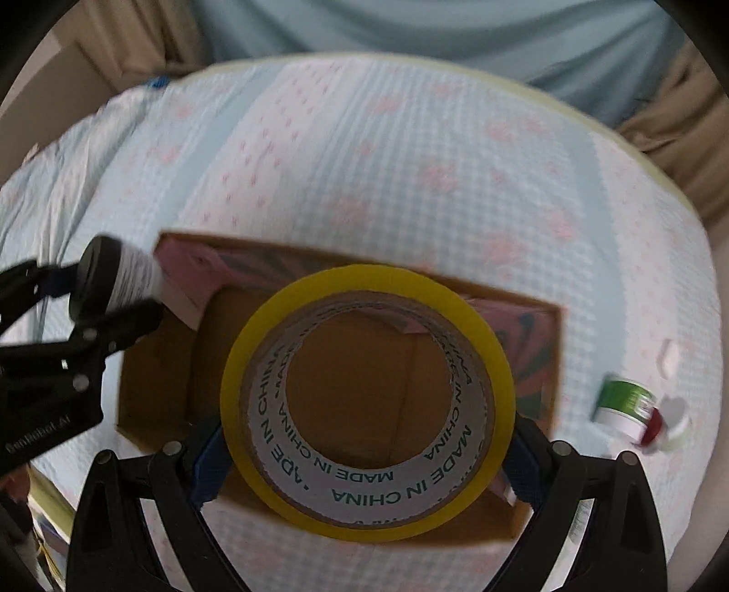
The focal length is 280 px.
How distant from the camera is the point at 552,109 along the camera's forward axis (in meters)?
0.292

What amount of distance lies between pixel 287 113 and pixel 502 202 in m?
0.304

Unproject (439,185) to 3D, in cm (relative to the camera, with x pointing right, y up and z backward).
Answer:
(7.7, 12.9, -26.7)

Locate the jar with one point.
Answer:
(115, 273)

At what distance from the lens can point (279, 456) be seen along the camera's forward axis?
0.097m

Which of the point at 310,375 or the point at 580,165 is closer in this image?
the point at 310,375

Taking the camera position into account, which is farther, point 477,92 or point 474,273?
point 477,92

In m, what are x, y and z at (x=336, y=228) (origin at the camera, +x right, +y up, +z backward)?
(-0.028, 0.076, -0.260)

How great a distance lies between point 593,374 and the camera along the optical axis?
0.210m

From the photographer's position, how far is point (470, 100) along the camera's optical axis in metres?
0.302

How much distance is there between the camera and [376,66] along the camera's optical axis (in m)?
0.334

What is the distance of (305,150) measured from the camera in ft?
0.949

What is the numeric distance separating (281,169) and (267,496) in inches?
12.20

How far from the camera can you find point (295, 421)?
217mm

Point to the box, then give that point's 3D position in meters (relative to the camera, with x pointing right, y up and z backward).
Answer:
(154,364), at (-0.166, -0.044, -0.174)

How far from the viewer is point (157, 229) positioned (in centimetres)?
27.8

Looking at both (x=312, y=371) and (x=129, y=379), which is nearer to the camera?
(x=129, y=379)

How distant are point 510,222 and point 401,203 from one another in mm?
115

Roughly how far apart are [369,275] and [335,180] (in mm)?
233
